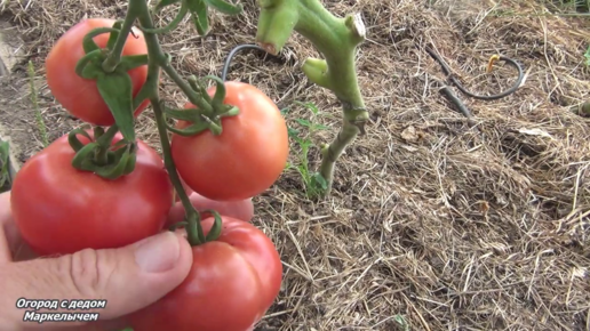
please estimate depth for the tomato stem near (120, 41)
Roughly is fine.
=> 39 centimeters
Which of the small green plant near (304, 146) and the black irrigation hose near (477, 96) is the camera farther from?
=> the black irrigation hose
How far is the green leaf near (119, 101) from where the picture was taken? Roughly is fine.
=> 40 centimeters
